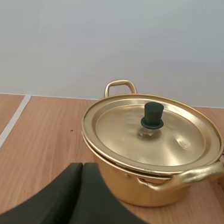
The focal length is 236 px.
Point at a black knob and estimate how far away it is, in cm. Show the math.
Location: (152, 116)
Edges: (151, 129), (152, 102)
Size in pixels = √((152 − 151)² + (129 − 102)²) = 27 px
True size ≈ 3.3 cm
Depth = focal length × true size / size in pixels = 236 × 3.3 / 27 = 28.8 cm
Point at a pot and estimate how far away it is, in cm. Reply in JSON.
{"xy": [153, 152], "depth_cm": 24.7}
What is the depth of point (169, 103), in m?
0.34
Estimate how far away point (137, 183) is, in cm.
23.7
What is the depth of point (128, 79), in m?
0.47
